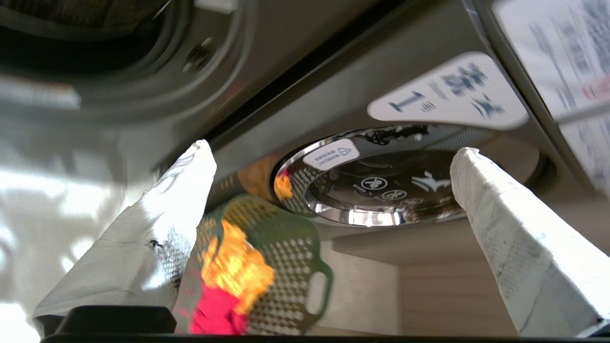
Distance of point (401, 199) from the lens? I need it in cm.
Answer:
72.5
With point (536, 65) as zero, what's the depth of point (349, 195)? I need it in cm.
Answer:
41.4
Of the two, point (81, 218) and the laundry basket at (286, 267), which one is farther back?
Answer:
laundry basket at (286, 267)
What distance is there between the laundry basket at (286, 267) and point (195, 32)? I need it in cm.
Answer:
69.4
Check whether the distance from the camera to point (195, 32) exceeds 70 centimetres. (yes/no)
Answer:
no
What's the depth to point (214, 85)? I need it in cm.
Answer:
42.7
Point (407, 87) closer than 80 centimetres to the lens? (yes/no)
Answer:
yes
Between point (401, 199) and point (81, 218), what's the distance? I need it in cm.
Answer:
76.8
